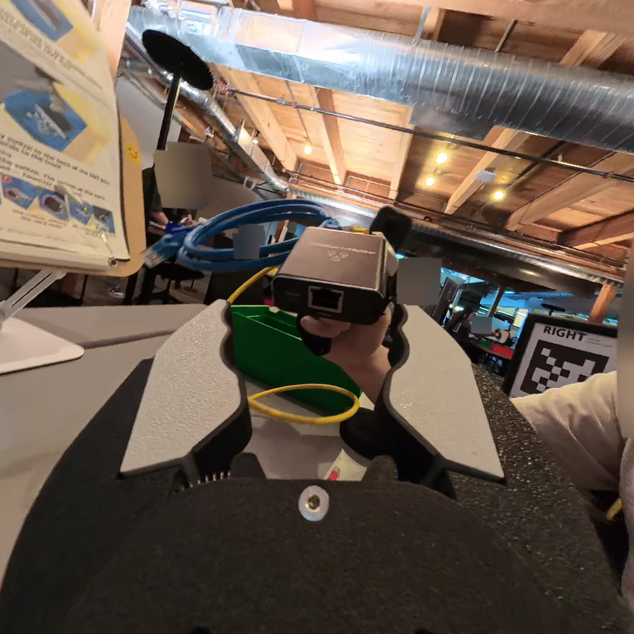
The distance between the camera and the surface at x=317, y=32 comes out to 2.16 m.
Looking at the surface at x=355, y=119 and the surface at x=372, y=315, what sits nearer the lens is the surface at x=372, y=315.
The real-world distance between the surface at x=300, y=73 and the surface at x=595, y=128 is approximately 2.40 m.
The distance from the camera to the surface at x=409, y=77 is 2.09 m.
